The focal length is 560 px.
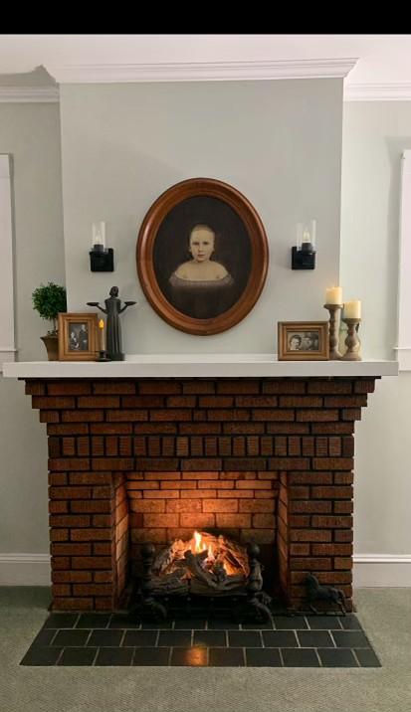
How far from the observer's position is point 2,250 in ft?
9.27

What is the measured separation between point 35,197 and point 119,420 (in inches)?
48.5

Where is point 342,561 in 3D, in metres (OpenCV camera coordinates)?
(0.63, 0.94, 2.53)

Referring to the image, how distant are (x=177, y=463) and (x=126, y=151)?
1.46 m

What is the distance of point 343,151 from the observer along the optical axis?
2.77 meters

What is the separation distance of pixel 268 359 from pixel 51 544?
132 centimetres

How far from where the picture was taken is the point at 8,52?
2.38m

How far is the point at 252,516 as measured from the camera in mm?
2871

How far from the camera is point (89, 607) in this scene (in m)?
2.58

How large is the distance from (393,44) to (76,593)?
9.15 feet

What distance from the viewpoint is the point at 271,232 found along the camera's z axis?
260 centimetres

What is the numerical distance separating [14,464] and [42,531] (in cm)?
38

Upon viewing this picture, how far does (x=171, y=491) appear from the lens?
2.87 m

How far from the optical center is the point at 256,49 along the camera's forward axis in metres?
2.37

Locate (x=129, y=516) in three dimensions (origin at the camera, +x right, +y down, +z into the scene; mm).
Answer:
(-395, 839, 2902)

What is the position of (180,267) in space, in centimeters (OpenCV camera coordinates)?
(-12, -42, 264)

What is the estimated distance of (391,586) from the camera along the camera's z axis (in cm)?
287

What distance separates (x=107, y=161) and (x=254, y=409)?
1328 millimetres
